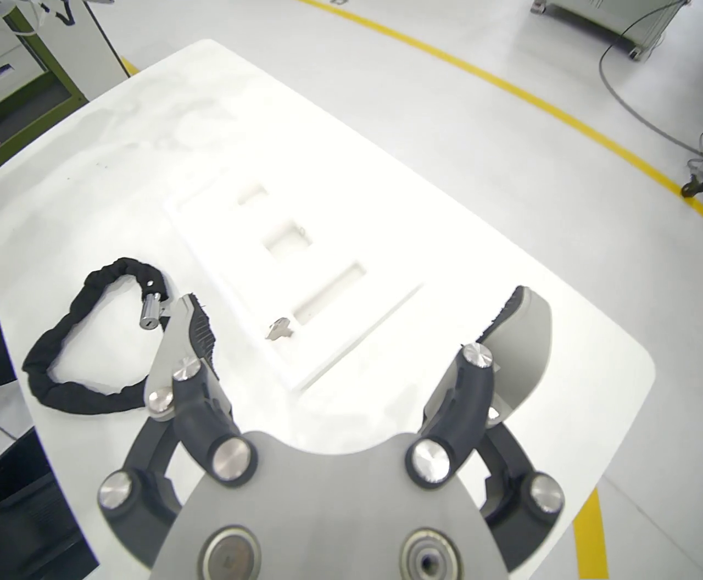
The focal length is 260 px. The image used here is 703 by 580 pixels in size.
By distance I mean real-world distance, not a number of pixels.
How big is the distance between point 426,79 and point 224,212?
1.675 meters

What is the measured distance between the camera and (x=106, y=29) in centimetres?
193.0

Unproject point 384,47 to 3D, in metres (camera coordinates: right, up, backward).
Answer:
(0.272, 1.479, -1.595)

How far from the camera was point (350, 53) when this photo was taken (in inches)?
62.01

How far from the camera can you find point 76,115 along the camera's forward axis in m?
0.490

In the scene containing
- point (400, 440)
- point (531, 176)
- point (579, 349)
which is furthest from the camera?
point (531, 176)

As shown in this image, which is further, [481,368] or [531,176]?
[531,176]

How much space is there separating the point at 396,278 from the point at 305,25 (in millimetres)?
2319

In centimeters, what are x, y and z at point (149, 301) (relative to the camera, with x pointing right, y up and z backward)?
(-22.4, -2.6, -30.0)

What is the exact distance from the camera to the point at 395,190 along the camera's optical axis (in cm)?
37.4

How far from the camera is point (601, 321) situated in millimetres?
293

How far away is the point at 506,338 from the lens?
85 mm

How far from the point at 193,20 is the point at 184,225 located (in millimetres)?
2645

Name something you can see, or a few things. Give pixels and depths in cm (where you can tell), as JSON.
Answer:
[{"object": "black chain lock", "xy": [82, 352]}, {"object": "small metal key", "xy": [280, 329], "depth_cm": 26.4}, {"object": "white foam tray", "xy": [352, 323], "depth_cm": 27.6}, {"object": "silver cylinder", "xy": [149, 311], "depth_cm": 28.5}]

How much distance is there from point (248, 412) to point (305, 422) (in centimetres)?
6.3

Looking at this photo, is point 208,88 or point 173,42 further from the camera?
point 173,42

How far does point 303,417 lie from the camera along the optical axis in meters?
0.275

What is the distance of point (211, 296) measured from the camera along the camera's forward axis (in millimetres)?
330
